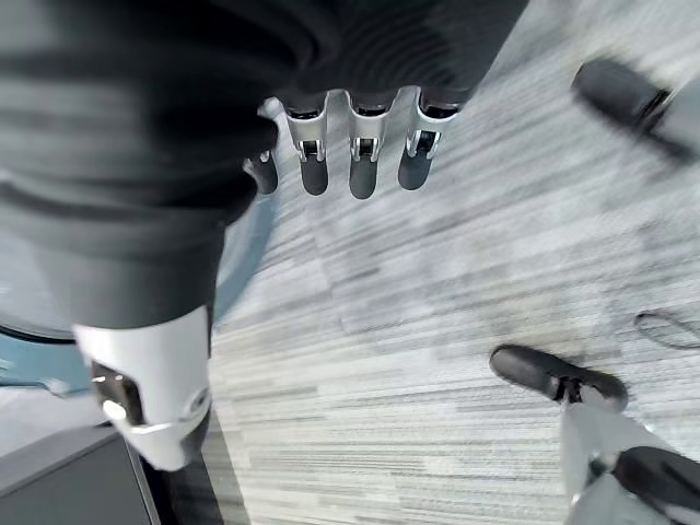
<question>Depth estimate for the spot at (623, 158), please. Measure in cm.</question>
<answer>about 48.0 cm</answer>
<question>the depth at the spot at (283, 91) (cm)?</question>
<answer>about 6.4 cm</answer>
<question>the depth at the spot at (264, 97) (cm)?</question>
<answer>about 6.1 cm</answer>
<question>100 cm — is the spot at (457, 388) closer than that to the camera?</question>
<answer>yes</answer>
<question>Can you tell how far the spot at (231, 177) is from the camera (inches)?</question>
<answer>about 2.5 in</answer>
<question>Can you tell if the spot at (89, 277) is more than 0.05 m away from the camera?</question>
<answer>yes</answer>
